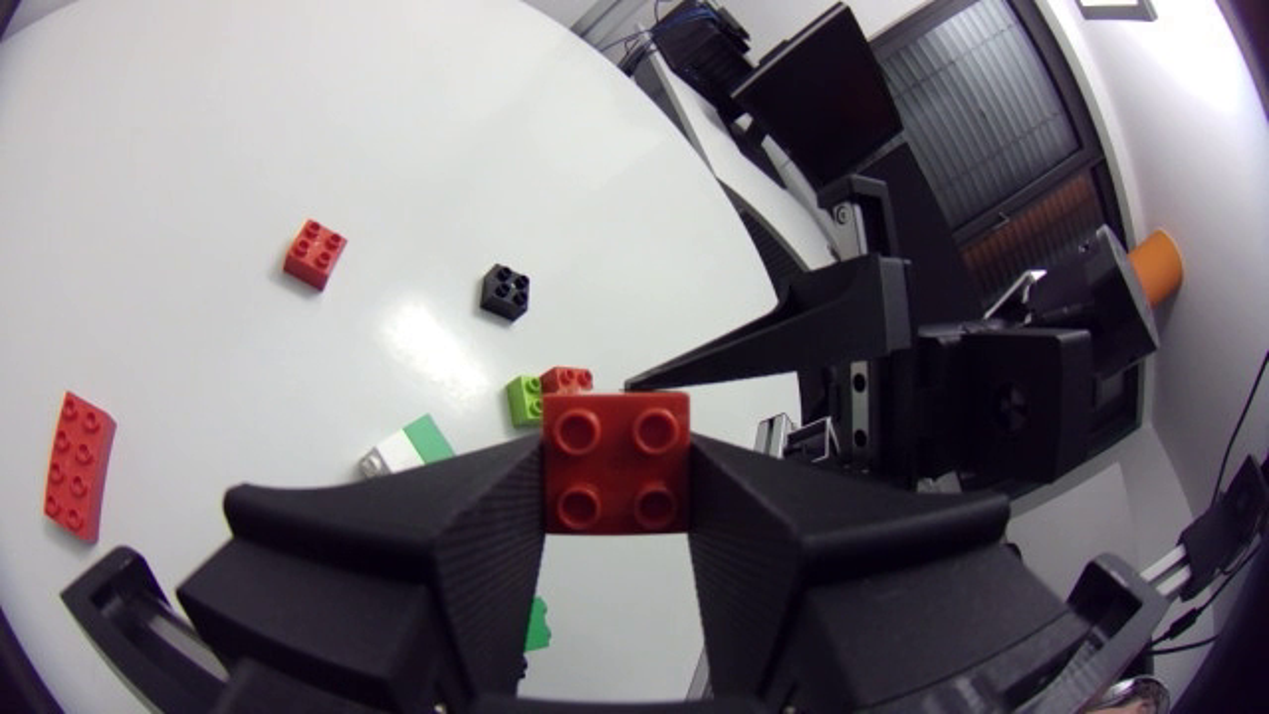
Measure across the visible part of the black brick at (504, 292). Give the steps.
Real size ≈ 3.9 cm
Opposite edges: (482, 281), (528, 304)
Apparent size = √((528 - 482)² + (304 - 281)²) = 51 px
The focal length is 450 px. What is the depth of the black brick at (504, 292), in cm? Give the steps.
Distance from the camera = focal length · real size / apparent size = 450 · 3.9 / 51 = 34.4 cm
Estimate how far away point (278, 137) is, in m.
0.245
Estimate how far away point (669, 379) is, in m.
0.116
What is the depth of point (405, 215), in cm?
31.0
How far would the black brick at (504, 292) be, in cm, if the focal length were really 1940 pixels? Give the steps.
Distance from the camera = focal length · real size / apparent size = 1940 · 3.9 / 51 = 148.4 cm
